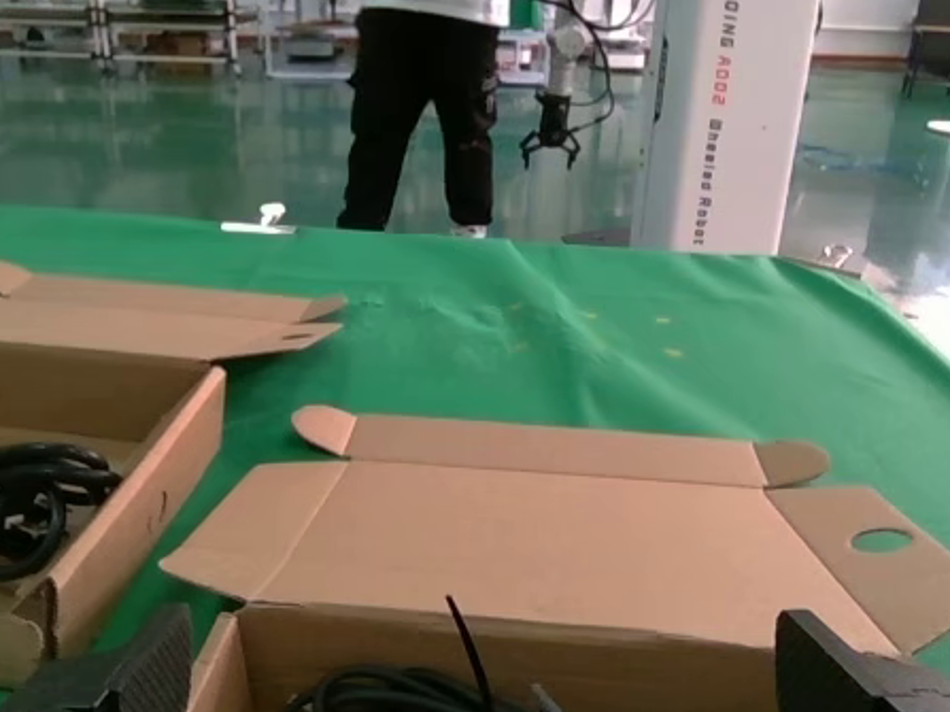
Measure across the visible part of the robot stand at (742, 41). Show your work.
Physical size ≈ 26.3 cm
Endpoints: (659, 34), (809, 48)
Size in pixels = √((809 - 659)² + (48 - 34)²) = 151 px
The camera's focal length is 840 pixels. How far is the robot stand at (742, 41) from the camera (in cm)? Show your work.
Depth = focal length × physical size / size in pixels = 840 × 26.3 / 151 = 146.3 cm
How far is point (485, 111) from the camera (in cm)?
210.8
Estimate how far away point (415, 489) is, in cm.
42.5
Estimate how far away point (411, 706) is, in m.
0.281
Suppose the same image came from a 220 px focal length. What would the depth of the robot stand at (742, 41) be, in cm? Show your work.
Depth = focal length × physical size / size in pixels = 220 × 26.3 / 151 = 38.3 cm
